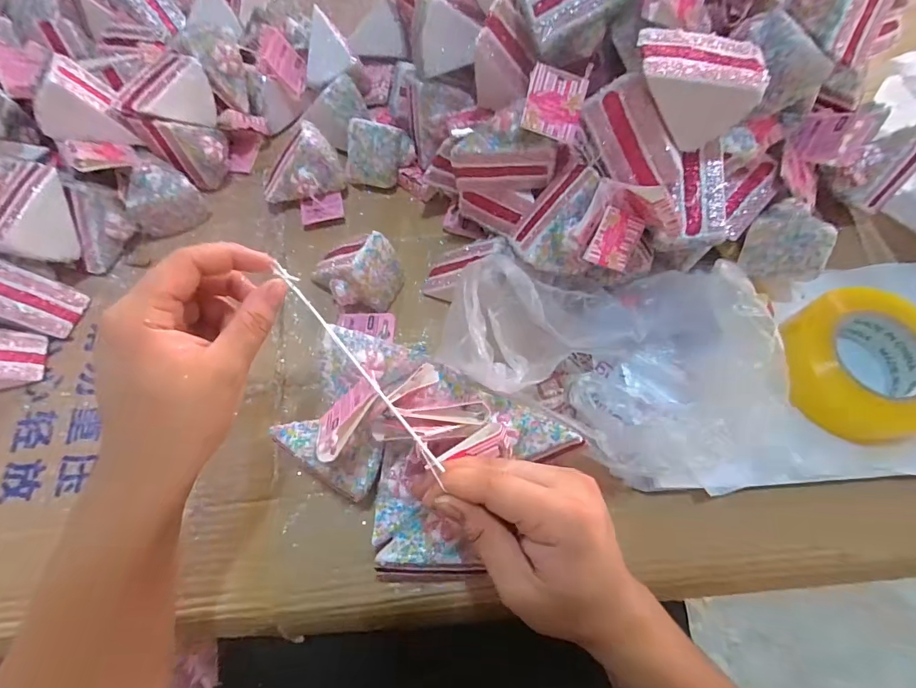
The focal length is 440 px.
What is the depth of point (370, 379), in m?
0.271
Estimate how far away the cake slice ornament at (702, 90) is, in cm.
32.8
